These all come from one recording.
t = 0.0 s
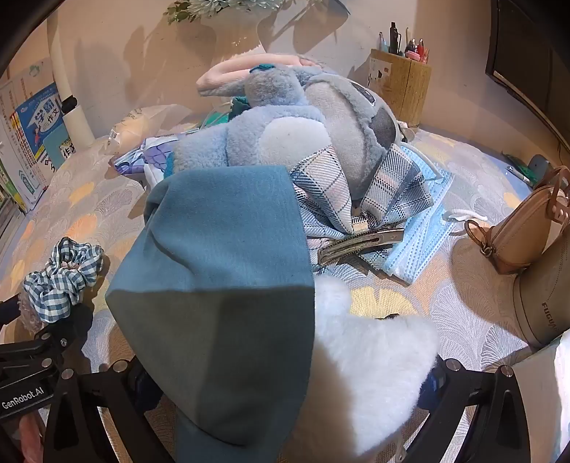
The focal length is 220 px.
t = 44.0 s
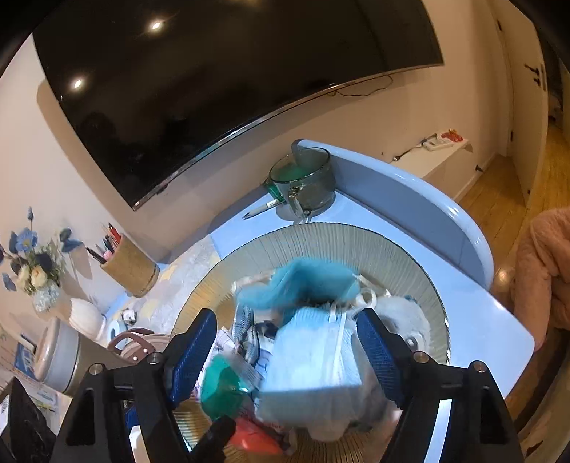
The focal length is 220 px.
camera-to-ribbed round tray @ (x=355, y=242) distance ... 250 mm.
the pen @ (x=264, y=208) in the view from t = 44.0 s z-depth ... 458 mm.
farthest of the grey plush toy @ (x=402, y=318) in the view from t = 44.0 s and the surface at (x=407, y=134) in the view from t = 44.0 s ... The surface at (x=407, y=134) in the view from t = 44.0 s.
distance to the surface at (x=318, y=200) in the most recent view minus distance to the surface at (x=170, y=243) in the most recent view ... -118 mm.
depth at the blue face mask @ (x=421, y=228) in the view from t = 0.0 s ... 124 mm.
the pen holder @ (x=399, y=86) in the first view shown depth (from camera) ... 226 mm.
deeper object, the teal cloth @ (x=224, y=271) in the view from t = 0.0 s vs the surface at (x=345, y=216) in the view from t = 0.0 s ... The surface at (x=345, y=216) in the view from t = 0.0 s.
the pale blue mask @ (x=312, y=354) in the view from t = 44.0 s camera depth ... 145 mm.
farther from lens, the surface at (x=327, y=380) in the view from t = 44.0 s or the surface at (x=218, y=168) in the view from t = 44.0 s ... The surface at (x=218, y=168) in the view from t = 44.0 s.
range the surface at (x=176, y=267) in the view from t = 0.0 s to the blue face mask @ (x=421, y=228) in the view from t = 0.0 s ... 138 mm.
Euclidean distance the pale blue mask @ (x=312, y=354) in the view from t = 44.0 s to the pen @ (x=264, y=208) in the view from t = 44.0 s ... 347 mm.
